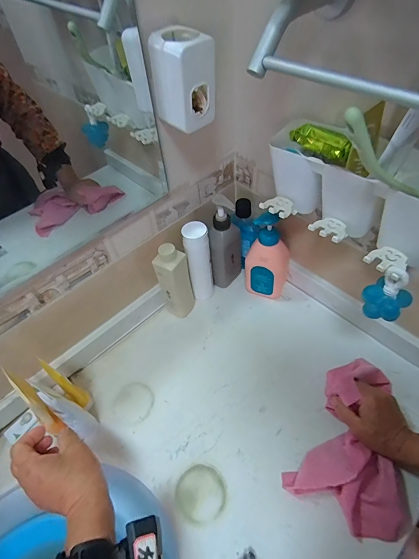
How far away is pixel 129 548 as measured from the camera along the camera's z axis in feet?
1.094

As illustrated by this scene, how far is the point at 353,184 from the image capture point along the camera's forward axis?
1.360 ft

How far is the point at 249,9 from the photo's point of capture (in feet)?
1.568

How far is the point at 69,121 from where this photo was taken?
119.8 cm

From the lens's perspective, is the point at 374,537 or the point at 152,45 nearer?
the point at 152,45

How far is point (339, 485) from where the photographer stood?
467mm

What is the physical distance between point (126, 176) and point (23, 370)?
2.089ft

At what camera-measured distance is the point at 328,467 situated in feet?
1.591

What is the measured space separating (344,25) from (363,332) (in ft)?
1.616

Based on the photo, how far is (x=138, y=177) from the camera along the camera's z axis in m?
0.962

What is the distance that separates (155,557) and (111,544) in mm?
45

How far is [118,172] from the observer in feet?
3.346

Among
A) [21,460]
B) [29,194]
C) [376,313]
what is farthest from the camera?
[29,194]

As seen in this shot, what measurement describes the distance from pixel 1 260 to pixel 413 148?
2.863 feet

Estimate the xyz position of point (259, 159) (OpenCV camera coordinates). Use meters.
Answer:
(0.091, -0.217, 0.608)

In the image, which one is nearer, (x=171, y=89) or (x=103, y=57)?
(x=171, y=89)

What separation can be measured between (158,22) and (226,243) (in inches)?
14.21

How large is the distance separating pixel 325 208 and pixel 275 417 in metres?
0.344

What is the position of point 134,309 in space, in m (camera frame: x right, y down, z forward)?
(-0.149, 0.060, 0.671)

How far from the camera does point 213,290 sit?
731 mm

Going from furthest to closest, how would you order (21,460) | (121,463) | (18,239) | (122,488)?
(18,239)
(122,488)
(121,463)
(21,460)

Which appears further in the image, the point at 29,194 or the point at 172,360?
the point at 29,194

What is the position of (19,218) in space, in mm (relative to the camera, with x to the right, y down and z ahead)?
(-507, -162, 897)
